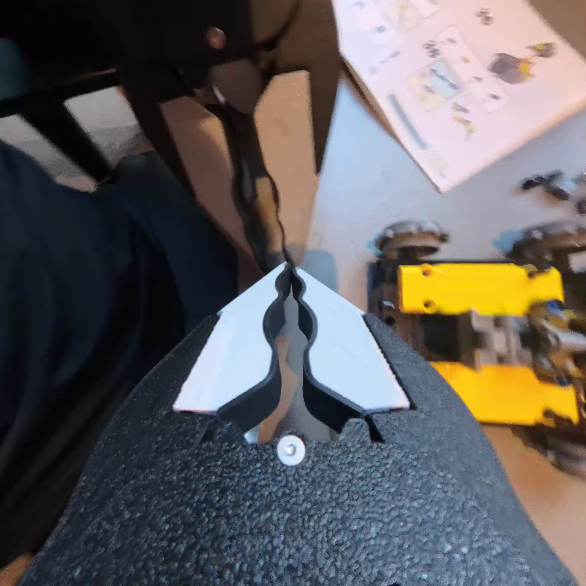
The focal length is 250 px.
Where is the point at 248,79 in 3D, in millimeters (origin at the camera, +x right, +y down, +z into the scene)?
(-21, -102, 117)

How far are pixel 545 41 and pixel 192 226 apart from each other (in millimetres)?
332

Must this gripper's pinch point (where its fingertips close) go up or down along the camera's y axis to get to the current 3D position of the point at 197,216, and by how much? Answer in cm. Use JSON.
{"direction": "up", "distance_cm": 7.7}

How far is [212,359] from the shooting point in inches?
3.04

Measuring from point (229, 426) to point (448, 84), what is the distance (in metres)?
0.25

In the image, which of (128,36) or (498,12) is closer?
(128,36)

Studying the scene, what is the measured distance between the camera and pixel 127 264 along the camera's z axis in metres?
0.22

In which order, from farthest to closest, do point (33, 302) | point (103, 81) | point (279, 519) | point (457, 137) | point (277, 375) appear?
1. point (103, 81)
2. point (457, 137)
3. point (33, 302)
4. point (277, 375)
5. point (279, 519)

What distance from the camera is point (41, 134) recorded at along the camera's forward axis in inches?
12.10

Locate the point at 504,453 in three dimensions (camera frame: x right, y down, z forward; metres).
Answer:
(0.121, 0.092, 0.140)

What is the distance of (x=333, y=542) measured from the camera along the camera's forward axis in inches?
1.57

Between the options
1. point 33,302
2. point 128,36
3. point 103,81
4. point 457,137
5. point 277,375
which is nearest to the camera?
point 277,375

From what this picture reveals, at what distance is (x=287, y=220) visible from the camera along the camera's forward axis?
134 millimetres

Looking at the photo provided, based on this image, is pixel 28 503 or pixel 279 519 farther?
pixel 28 503

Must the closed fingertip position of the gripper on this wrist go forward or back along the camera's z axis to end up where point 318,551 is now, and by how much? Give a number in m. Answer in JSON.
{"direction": "back", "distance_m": 0.114}

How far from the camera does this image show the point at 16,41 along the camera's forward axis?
20.8 centimetres

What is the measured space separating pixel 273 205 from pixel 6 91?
0.946 feet

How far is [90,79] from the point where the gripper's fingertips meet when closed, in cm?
28.0

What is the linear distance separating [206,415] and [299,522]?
0.03 m

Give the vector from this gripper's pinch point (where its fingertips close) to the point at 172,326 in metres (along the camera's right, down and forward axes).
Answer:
(-0.122, 0.048, 0.097)

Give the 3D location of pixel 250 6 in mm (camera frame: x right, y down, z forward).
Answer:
(-15, -103, 89)

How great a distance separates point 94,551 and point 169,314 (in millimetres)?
232

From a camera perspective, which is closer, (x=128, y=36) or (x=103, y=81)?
(x=128, y=36)

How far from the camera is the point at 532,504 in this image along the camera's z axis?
0.14 meters

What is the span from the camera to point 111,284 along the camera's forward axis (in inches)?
7.88

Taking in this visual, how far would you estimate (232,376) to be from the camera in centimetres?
7.2

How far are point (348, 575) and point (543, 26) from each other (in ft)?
1.02
